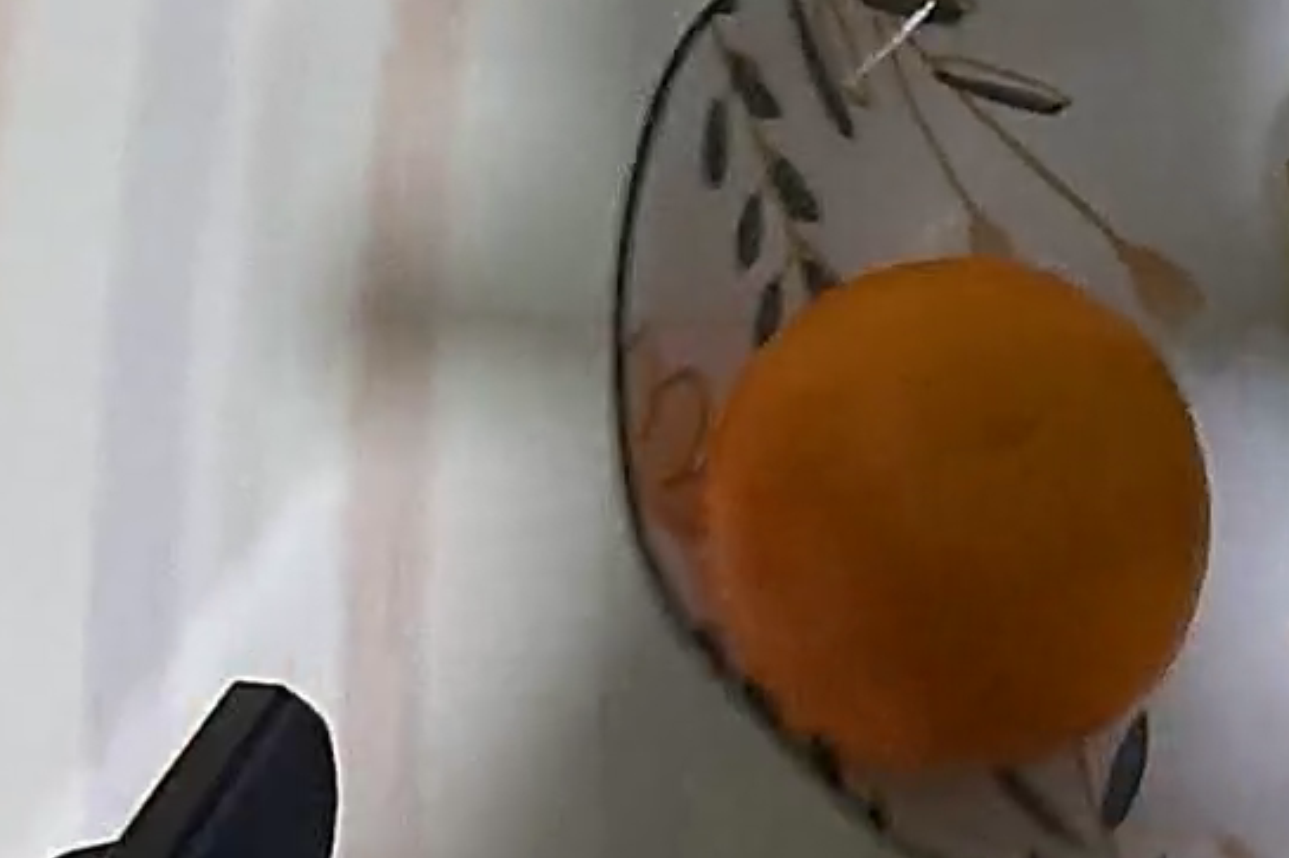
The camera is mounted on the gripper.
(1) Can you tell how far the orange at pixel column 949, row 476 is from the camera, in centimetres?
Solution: 16.0 cm
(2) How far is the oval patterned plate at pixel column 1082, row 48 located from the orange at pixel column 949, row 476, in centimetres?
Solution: 9.1 cm
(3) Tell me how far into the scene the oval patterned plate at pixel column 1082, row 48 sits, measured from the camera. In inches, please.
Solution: 8.8 in
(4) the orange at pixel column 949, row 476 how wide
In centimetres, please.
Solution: 6.0 cm
